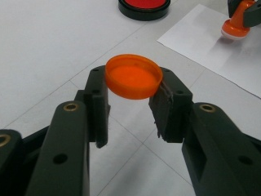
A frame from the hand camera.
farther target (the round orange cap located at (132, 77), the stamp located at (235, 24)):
The stamp
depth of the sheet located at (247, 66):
19.4 cm
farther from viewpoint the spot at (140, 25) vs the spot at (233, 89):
The spot at (140, 25)
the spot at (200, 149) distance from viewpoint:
7.9 cm
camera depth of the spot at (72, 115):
7.0 cm
